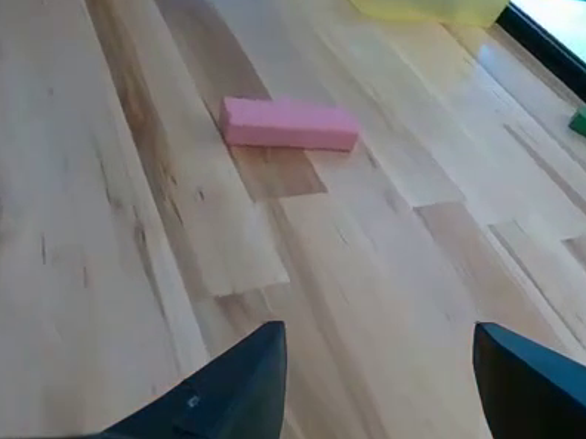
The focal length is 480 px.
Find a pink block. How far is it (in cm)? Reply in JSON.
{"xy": [290, 123], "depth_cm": 26.1}
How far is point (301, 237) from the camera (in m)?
0.23
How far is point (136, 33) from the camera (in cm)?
29.6
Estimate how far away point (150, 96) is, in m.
0.26
